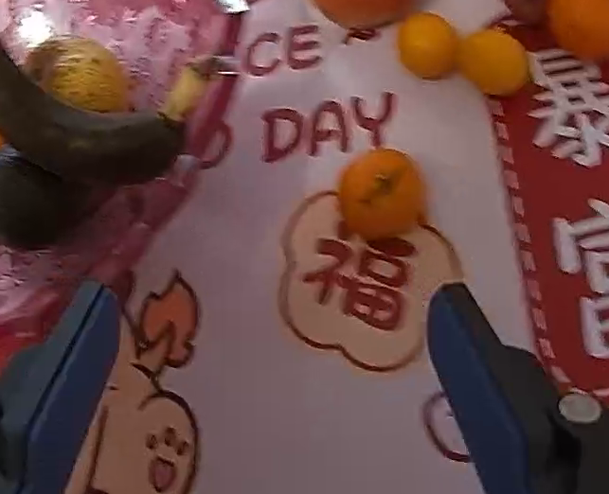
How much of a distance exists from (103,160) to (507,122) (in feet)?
0.634

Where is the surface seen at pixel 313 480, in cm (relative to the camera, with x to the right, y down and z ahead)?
(0.5, 10.1, 23.5)

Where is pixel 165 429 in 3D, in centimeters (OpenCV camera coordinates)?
(-6.3, 8.7, 25.8)

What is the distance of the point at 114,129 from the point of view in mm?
248

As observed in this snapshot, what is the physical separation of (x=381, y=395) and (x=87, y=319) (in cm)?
16.6

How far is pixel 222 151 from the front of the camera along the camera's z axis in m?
0.304

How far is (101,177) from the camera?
256mm

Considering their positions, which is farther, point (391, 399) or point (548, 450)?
point (391, 399)

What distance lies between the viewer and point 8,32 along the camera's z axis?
0.341 metres

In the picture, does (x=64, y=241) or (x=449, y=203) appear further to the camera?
(x=64, y=241)

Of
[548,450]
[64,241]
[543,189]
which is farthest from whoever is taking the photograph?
[64,241]

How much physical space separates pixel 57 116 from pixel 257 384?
0.155 meters

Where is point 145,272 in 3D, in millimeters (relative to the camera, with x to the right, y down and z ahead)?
(-81, 14, 290)

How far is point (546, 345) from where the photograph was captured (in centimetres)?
22.9

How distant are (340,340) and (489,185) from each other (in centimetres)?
9.8

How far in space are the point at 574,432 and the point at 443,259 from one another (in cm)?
18.1

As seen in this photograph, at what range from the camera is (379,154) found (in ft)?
0.809

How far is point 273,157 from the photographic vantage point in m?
0.295

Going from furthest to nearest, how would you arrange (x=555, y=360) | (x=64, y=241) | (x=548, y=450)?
(x=64, y=241)
(x=555, y=360)
(x=548, y=450)

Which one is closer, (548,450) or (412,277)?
(548,450)

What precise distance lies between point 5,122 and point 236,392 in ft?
0.545

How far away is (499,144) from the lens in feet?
0.871

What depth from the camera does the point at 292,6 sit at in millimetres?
329
